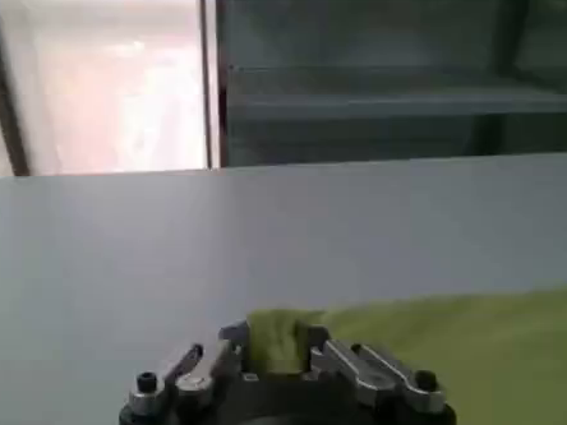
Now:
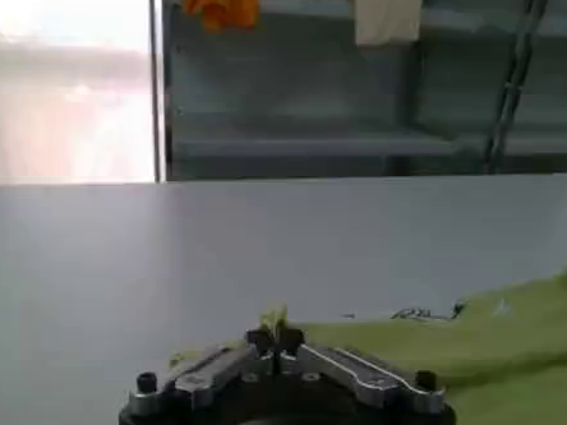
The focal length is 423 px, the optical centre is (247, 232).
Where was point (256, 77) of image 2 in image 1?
[322, 21]
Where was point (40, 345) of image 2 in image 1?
out of view
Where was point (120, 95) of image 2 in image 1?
[167, 51]
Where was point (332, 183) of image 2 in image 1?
[451, 165]
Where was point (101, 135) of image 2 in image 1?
[148, 96]
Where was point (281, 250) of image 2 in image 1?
[411, 297]
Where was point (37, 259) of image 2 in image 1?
[35, 316]
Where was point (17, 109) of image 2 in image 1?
[58, 69]
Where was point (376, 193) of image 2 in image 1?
[520, 181]
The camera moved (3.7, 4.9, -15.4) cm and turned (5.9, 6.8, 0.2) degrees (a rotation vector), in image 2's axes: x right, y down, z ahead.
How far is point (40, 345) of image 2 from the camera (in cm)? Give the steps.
Match in image 1: out of view, so can't triangulate
Depth ≈ 27.2 cm
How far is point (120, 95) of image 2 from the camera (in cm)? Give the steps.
Match in image 1: (167, 51)
Lens distortion: small
Corrected for the turn = (167, 51) rotated by (-5.9, -6.8, -0.2) degrees = (117, 96)
Shift in x = 117 − 120 = -3 px, too small to triangulate
Depth ≈ 157.9 cm
